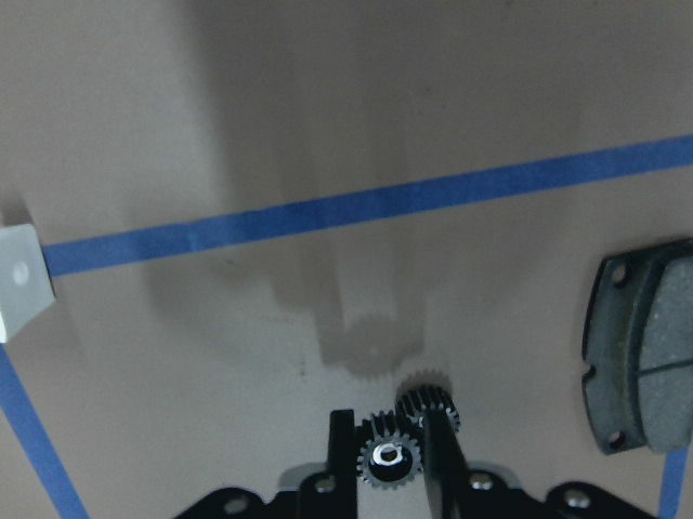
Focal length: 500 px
Question: camera to the surface at (317, 393) distance pls
Measure in centimetres.
Answer: 17.9cm

Question: Depth to the gear at (390, 460), please. Measure in centimetres.
Answer: 16.8cm

Question: What distance is there between the surface at (513, 412) and the gear at (390, 460), in centimetres?
Answer: 5.7cm

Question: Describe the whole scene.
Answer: A black two-fingered gripper reaches in from the bottom edge, with small dark toothed gears at its fingertips. The pale surface is marked with blue tape, and a dark part that looks like a brake pad sits at the right. A pale metallic piece with a round mark is partly visible at the left edge.

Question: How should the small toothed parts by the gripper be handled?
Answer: Grip gently, without damaging the teeth.

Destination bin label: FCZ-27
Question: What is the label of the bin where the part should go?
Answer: The part should go in the bin labelled FCZ-27.

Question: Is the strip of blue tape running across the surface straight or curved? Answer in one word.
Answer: Straight

